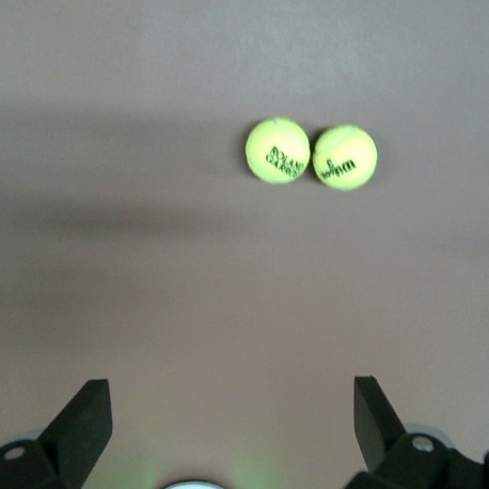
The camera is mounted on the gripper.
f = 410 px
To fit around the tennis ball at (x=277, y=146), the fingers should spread 7 cm.
